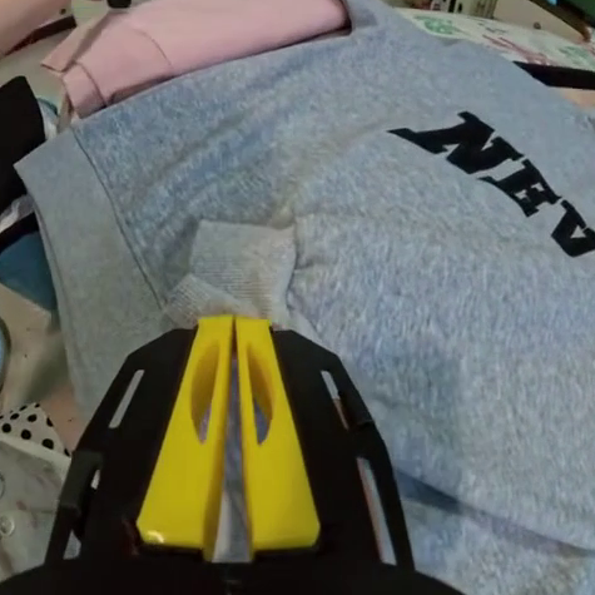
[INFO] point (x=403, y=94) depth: 0.334 m
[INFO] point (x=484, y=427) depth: 0.181 m
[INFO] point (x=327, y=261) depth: 0.212 m
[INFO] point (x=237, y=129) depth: 0.281 m
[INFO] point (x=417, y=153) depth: 0.283 m
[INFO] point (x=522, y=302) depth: 0.223 m
